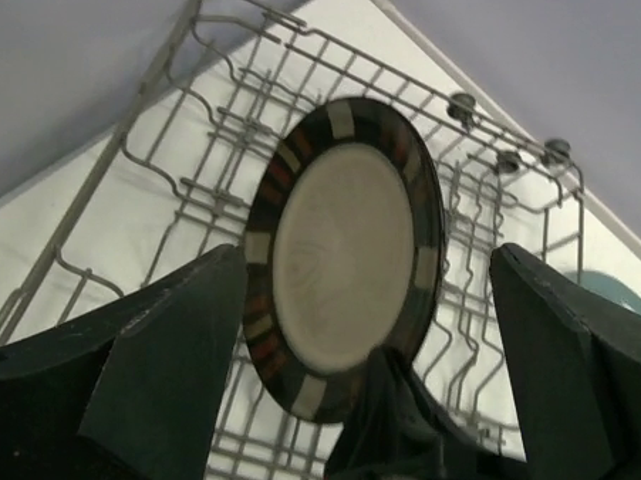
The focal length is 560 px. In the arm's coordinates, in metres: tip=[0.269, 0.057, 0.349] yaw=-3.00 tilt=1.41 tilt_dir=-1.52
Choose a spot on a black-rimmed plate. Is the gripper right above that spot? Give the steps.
Black-rimmed plate: at (346, 226)
Where the gripper would land: (178, 409)
Gap right in the image ≈ 0.074 m
Gap up in the image ≈ 0.109 m
Image right, in the arm's axes = (cos(yaw), sin(yaw)) = (cos(-3.00), sin(-3.00)) = (-0.990, -0.141)
Image up, in the arm's axes = (-sin(yaw), cos(yaw)) = (0.141, -0.990)
Move = gap right × image right + gap up × image up = 0.074 × (-0.990, -0.141) + 0.109 × (0.141, -0.990) = (-0.058, -0.118) m
Goal = tip + move = (0.269, 0.057) + (-0.058, -0.118) = (0.211, -0.061) m
Length of the move = √((-0.058)² + (-0.118)²) = 0.131 m
Lined up (within 0.02 m)? 0.131 ≥ 0.02, so no
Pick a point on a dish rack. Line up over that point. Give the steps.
Dish rack: at (191, 148)
Where the gripper would land: (178, 409)
Gap right in the image ≈ -0.027 m, after correcting for the viewing angle (in raw pixels, the point is right of the landing spot)
Gap up in the image ≈ 0.225 m
Image right, in the arm's axes = (cos(yaw), sin(yaw)) = (cos(-3.00), sin(-3.00)) = (-0.990, -0.141)
Image up, in the arm's axes = (-sin(yaw), cos(yaw)) = (0.141, -0.990)
Move = gap right × image right + gap up × image up = -0.027 × (-0.990, -0.141) + 0.225 × (0.141, -0.990) = (0.058, -0.219) m
Goal = tip + move = (0.269, 0.057) + (0.058, -0.219) = (0.327, -0.162) m
Length of the move = √(0.058² + (-0.219)²) = 0.227 m
Lined up before the move (within 0.02 m)? 0.227 ≥ 0.02, so no
